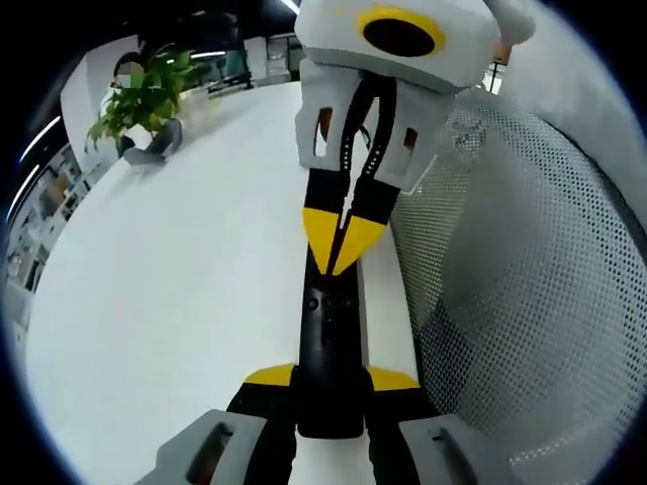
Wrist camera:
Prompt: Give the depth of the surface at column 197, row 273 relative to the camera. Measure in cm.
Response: about 17 cm

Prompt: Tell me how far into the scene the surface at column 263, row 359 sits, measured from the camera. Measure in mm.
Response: about 131 mm

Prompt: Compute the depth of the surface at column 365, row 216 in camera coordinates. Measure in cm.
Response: about 12 cm

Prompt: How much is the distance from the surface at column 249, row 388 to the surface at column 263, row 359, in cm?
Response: about 6 cm

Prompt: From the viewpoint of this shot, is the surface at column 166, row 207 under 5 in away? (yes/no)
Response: no

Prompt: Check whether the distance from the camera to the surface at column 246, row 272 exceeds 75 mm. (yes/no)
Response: yes

